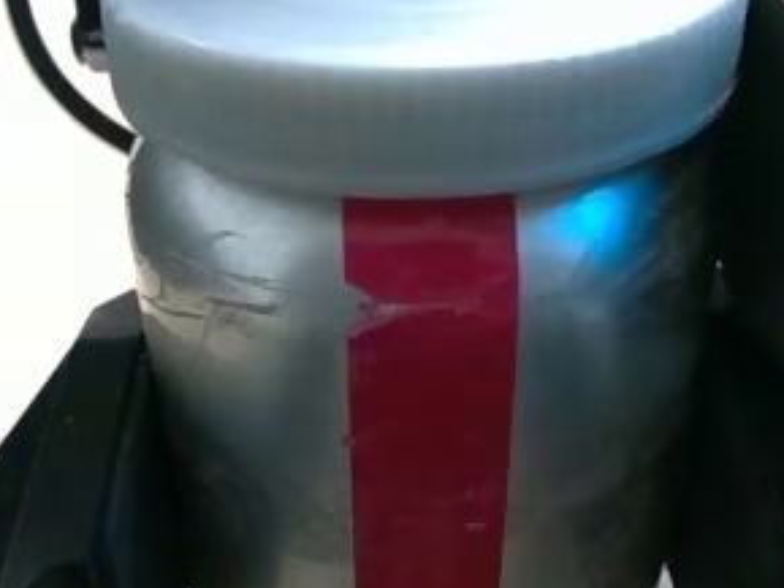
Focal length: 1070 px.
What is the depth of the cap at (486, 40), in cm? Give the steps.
Real size ≈ 5.3 cm
Edges: (107, 40), (739, 40)
Size in pixels = 739 - 107 = 632 px
Depth = focal length * real size / size in pixels = 1070 * 5.3 / 632 = 9.0 cm
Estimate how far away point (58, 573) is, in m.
0.09
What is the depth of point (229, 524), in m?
0.10
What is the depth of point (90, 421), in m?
0.10
